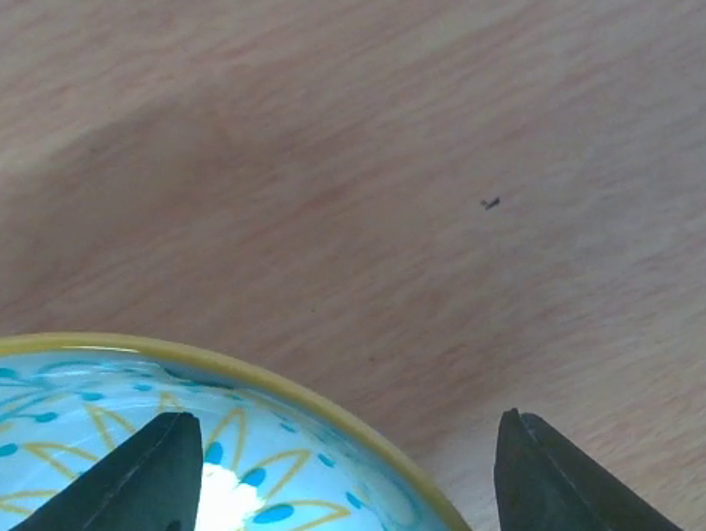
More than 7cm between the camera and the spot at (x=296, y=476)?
yes
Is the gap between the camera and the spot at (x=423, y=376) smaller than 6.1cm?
no
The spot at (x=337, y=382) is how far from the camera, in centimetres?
Roughly 13.6cm from the viewpoint.
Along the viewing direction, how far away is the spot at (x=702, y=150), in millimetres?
The camera is 130mm from the spot at (x=702, y=150).
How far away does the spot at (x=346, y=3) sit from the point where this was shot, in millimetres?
It's roughly 124mm from the lens.
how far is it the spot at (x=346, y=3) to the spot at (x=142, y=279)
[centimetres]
It comes to 7.3cm.
